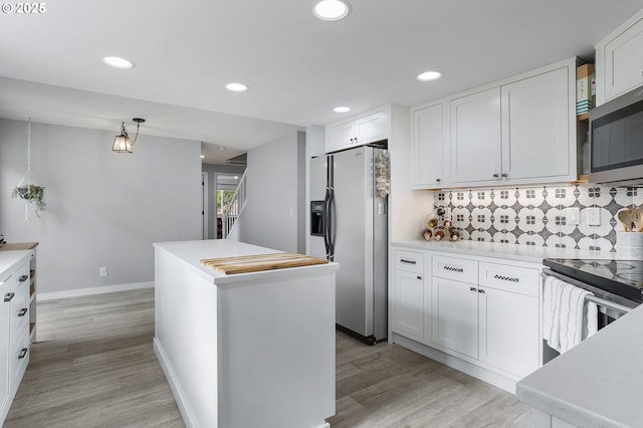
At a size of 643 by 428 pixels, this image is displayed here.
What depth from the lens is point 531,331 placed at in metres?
2.18

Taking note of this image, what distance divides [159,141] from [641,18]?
546 centimetres

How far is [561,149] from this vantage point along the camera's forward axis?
2.27 meters

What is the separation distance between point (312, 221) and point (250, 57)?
6.31 feet

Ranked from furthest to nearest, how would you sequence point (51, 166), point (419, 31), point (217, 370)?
point (51, 166), point (419, 31), point (217, 370)

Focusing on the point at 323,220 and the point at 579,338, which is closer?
the point at 579,338

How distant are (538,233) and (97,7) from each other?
321cm

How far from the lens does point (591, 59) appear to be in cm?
223

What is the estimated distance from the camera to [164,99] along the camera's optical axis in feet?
10.3

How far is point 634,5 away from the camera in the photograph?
1.67 meters

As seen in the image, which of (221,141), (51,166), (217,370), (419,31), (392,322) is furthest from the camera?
(221,141)

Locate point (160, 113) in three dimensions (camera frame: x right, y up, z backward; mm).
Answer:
(-1867, 1169, -3994)

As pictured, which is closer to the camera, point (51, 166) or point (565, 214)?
point (565, 214)

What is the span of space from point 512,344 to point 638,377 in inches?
81.7

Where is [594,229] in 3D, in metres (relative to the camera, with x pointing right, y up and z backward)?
(1.91, -0.11, -2.41)

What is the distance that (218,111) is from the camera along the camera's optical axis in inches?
138

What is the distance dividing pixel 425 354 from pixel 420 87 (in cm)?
221

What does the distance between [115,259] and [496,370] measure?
499cm

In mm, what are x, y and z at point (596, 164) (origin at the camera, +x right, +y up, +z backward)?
(1607, 291, -2018)

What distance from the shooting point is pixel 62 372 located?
8.64 ft

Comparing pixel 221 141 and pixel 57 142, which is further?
pixel 221 141

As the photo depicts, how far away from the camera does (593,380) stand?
0.49 metres

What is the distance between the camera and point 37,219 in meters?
4.52
